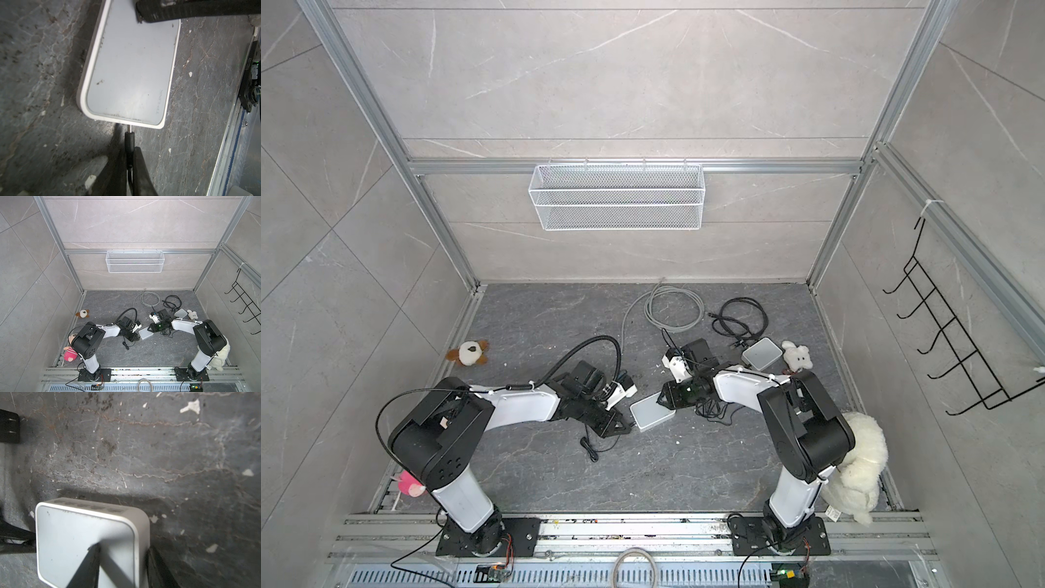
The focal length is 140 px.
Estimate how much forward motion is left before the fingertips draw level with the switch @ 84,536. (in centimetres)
0.8 centimetres.
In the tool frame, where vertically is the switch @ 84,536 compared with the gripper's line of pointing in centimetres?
0.5 centimetres up.
